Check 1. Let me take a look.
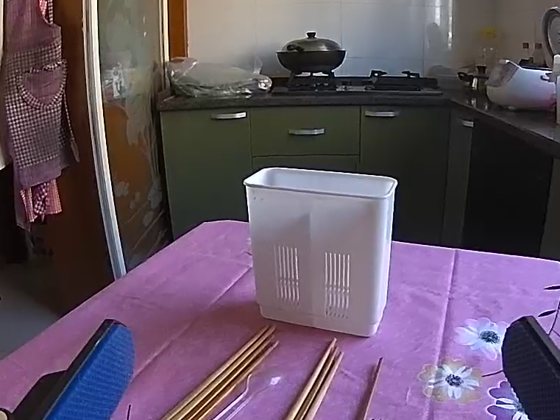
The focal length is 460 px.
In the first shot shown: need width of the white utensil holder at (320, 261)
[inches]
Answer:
5.6 in
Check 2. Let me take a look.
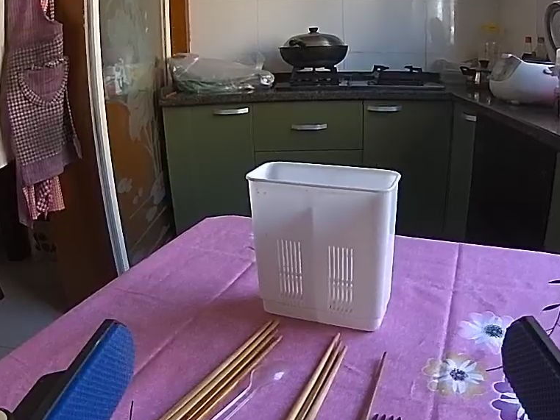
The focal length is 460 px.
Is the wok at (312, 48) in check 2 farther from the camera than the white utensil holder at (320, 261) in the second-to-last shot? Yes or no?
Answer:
yes
